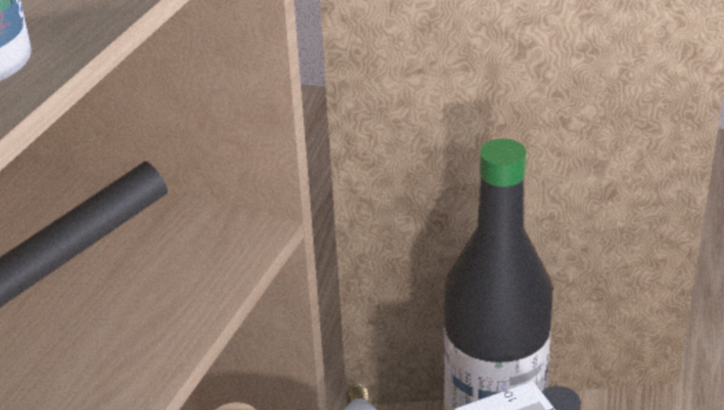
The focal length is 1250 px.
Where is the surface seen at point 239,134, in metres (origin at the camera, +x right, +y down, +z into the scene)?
(-0.080, -0.046, 0.818)

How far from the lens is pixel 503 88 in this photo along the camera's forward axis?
2.815 ft

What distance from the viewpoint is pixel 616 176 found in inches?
35.76

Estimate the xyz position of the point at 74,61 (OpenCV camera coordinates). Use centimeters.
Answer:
(-13.0, -6.5, 56.8)

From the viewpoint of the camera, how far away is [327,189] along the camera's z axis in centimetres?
128.2

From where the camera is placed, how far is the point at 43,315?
779 mm

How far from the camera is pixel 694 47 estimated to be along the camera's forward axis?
0.84 metres

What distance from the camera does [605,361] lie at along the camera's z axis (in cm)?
102.2

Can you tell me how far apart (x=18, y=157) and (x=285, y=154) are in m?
0.23

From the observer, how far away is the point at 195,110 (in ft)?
2.70

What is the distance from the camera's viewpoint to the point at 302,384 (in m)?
0.94

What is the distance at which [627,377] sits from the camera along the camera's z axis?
1.03 meters

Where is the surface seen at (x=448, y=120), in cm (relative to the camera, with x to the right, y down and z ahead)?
(6.1, -5.9, 87.2)
